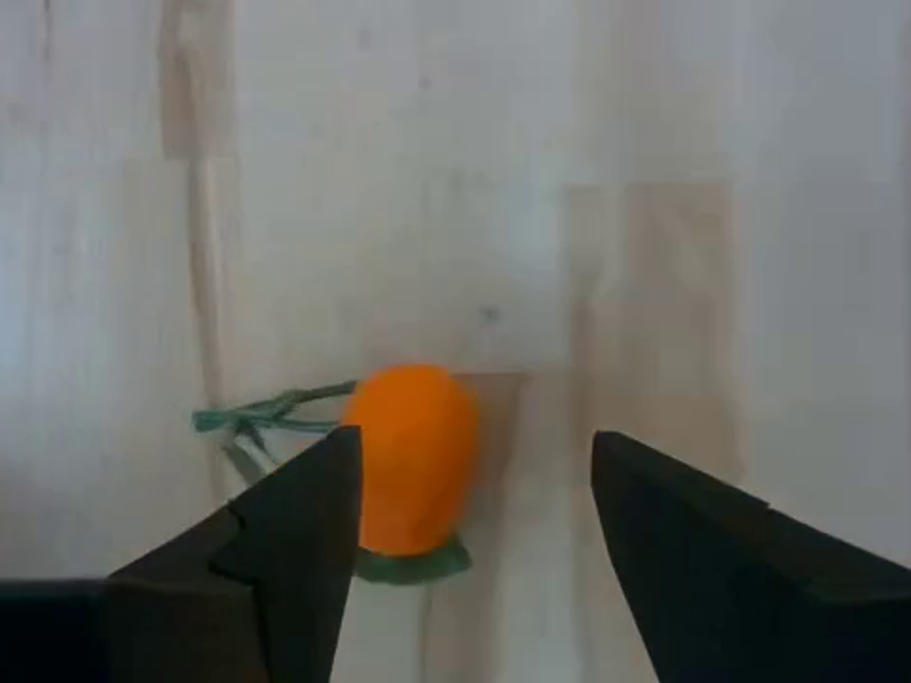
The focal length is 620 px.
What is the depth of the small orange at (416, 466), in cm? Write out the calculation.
Actual size ≈ 4.2 cm
Endpoints: (405, 367), (426, 552)
Size in pixels = √((426 − 405)² + (552 − 367)²) = 186 px
Depth = focal length × actual size / size in pixels = 620 × 4.2 / 186 = 14.0 cm
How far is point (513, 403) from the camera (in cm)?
16.5
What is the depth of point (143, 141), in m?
0.174
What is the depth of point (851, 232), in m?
0.155
